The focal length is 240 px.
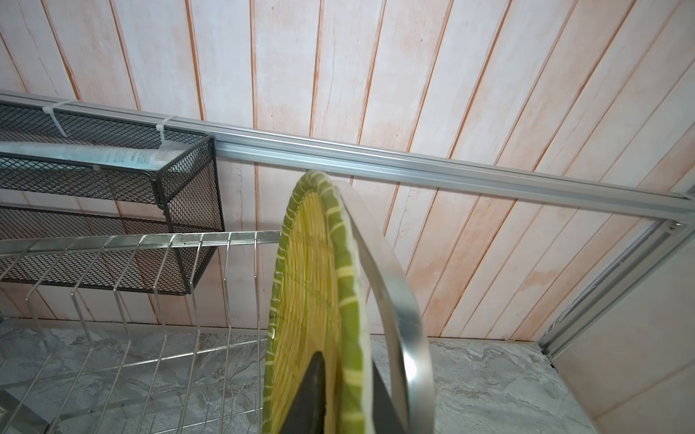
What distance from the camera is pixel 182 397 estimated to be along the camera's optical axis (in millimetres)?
396

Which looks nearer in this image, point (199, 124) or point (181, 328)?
point (199, 124)

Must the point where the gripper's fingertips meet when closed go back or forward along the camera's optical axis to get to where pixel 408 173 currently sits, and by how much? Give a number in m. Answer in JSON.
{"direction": "forward", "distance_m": 0.245}

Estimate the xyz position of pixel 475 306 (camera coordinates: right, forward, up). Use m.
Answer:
(0.291, 0.530, -0.174)

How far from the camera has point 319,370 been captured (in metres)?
0.082

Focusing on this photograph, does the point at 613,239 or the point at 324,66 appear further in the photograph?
the point at 613,239

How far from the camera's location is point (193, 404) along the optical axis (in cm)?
39.0

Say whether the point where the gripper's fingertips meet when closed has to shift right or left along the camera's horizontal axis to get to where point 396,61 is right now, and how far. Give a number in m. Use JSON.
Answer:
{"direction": "right", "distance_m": 0.066}

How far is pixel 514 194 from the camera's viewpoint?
1.189 feet

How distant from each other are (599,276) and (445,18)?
567mm

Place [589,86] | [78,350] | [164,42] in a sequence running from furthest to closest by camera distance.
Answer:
[78,350] → [589,86] → [164,42]

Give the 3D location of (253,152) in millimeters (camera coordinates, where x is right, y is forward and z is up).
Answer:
(-108, 299, 80)

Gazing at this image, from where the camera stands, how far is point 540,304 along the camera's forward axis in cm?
53.8

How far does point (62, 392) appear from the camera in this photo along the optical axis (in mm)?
376

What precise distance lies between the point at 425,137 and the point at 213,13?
0.283 metres

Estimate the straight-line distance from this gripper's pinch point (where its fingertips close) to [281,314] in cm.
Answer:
11.3

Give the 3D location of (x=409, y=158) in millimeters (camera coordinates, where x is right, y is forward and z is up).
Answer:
(94, 336, 82)

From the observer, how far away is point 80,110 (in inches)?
10.31

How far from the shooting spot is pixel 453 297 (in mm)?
513

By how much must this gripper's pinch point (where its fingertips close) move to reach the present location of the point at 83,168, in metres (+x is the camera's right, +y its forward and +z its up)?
(-0.215, 0.107, 0.092)

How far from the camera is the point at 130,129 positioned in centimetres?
26.7

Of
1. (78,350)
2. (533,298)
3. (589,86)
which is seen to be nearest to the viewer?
(589,86)

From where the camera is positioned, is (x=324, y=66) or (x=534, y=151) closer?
(x=324, y=66)

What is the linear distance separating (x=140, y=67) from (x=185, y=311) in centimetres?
40.2

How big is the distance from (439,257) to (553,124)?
249 mm

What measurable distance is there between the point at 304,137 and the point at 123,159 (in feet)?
0.608

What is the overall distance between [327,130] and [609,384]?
2.357 ft
